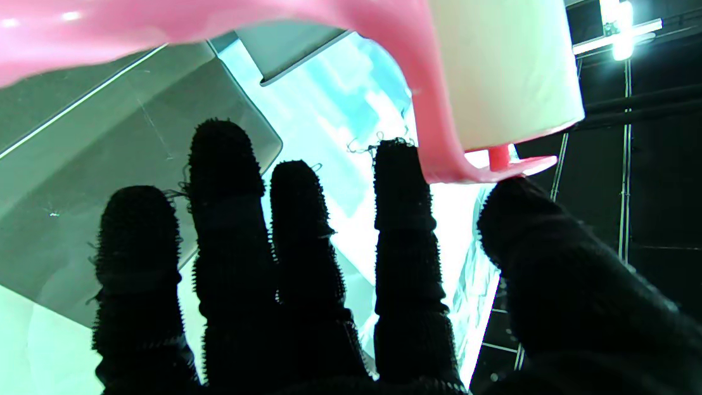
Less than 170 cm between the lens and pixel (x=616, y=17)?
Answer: yes
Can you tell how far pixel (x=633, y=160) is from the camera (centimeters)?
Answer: 309.8 cm
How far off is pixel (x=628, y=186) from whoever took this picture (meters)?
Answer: 3.016 m
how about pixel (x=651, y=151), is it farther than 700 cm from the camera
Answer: no
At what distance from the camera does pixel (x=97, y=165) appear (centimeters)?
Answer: 39.5 cm
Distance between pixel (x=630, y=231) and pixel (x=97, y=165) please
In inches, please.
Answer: 140.8 in
